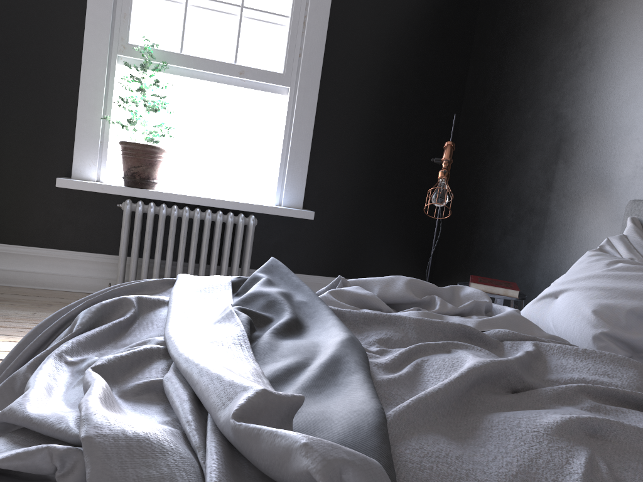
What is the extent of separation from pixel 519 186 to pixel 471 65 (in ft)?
4.95

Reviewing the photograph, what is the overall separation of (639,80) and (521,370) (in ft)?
7.85

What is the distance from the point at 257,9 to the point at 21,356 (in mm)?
3502

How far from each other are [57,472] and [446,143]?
3404 mm

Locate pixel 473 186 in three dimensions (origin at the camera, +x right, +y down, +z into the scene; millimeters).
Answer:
(1305, -563, 4790)

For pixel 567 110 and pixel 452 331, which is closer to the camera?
pixel 452 331

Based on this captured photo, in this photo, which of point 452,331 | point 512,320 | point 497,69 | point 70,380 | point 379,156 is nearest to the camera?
point 70,380

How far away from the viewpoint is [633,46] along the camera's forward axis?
3.21 m

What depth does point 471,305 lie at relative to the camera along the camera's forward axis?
7.18 feet

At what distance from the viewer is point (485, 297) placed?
228cm

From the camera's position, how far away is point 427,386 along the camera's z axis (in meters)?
1.42

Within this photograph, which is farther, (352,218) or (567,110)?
(352,218)

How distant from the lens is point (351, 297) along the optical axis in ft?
6.98

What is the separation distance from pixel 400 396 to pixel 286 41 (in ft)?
12.8

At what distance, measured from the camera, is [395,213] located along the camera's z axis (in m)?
5.13

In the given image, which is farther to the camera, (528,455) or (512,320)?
(512,320)

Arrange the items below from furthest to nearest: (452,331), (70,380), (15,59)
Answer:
1. (15,59)
2. (452,331)
3. (70,380)

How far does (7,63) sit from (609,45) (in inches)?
166

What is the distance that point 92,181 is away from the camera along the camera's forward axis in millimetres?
4334

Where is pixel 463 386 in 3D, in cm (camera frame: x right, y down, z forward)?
(34, 32, 133)

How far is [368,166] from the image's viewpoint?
197 inches

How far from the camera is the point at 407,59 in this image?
16.2 ft

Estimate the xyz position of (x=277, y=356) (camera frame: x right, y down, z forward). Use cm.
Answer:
(-11, 26, 137)
